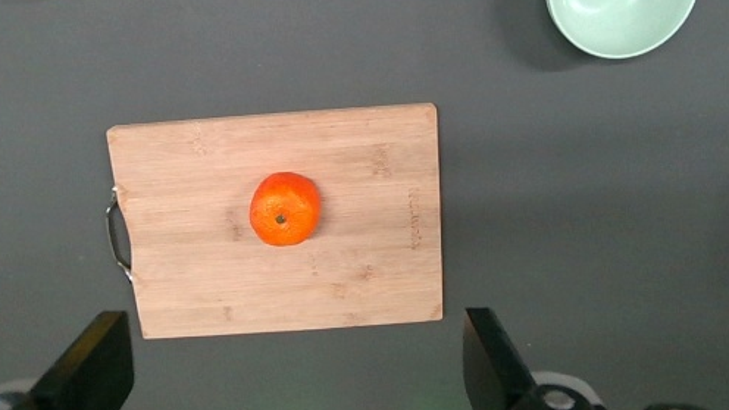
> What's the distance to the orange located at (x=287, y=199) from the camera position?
53.0 centimeters.
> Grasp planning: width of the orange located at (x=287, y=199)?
6.5 centimeters.
